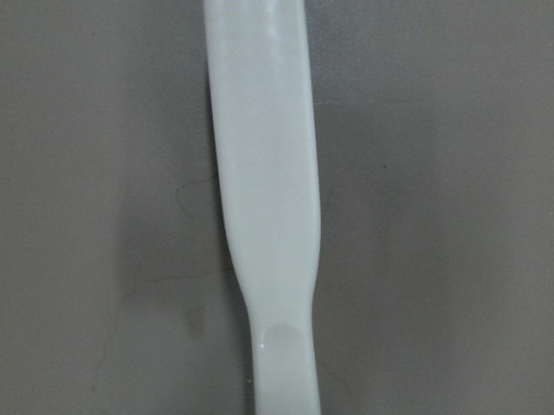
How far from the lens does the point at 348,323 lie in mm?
211

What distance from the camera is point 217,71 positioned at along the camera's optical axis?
0.550ft

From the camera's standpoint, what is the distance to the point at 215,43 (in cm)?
16.7

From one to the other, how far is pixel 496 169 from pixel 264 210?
0.432ft

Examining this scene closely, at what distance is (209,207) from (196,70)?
2.78 inches

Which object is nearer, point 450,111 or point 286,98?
point 286,98

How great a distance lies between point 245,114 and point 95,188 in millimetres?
93

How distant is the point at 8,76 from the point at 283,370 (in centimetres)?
19.7

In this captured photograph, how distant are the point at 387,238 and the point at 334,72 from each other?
0.299 feet

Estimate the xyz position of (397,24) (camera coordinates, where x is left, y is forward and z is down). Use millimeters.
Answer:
(-62, 208, -95)

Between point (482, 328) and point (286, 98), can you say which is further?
point (482, 328)

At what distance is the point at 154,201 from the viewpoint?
0.676 ft

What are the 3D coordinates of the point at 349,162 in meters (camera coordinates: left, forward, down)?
(-0.037, 0.209, -0.023)

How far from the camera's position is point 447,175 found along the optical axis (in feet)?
0.69

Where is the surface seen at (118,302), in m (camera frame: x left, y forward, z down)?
(0.083, 0.207, 0.050)

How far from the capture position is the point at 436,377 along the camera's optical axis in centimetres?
21.3

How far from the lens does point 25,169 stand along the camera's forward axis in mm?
204

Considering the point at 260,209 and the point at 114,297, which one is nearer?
the point at 260,209

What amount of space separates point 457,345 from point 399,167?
0.10 m

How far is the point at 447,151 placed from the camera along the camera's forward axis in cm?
21.1

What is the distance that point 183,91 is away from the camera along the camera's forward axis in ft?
0.67
